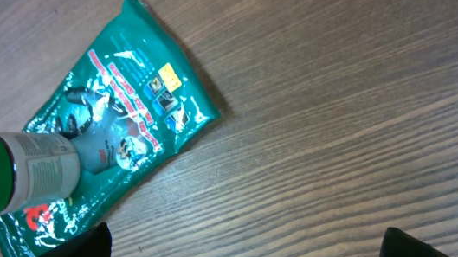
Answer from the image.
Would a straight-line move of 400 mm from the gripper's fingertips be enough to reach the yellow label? Yes.
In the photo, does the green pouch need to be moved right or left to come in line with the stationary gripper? Right.
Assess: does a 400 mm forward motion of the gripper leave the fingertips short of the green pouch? No.
